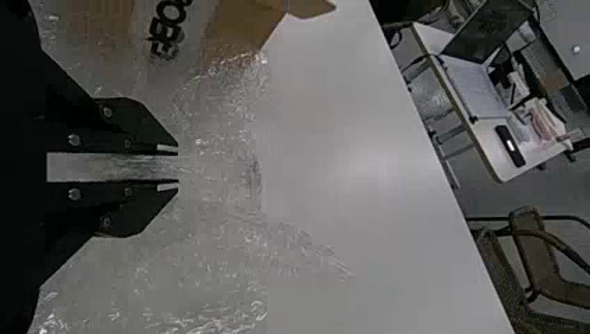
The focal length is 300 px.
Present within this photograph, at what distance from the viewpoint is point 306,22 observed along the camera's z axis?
451 millimetres

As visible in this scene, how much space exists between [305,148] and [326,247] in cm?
11.6

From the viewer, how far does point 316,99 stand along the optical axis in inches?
15.84

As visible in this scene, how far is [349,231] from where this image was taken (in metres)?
0.35

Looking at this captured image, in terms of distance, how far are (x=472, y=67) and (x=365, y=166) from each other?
0.99m

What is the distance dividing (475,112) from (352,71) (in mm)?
702

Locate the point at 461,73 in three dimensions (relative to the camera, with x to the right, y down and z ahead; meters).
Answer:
(0.557, -0.320, 1.035)

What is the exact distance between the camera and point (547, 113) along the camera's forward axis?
1337 millimetres

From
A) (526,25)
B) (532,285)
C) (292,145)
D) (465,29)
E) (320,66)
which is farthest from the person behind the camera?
(532,285)

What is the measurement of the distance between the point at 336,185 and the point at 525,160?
1.00 meters

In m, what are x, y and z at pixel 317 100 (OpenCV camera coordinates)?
(0.024, -0.086, 0.403)

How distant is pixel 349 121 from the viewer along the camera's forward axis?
422 millimetres

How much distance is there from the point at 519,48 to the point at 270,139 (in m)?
1.30

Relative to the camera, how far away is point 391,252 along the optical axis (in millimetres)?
368

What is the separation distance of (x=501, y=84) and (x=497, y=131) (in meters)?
0.27

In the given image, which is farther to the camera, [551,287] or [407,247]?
[551,287]

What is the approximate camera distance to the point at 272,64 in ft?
1.24

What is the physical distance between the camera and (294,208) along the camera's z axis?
319 millimetres

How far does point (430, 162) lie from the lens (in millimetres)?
492

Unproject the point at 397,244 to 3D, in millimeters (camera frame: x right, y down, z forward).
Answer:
(123, 99, 379)

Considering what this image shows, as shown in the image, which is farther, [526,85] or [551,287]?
[551,287]

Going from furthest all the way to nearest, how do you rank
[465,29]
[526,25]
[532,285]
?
[532,285], [526,25], [465,29]
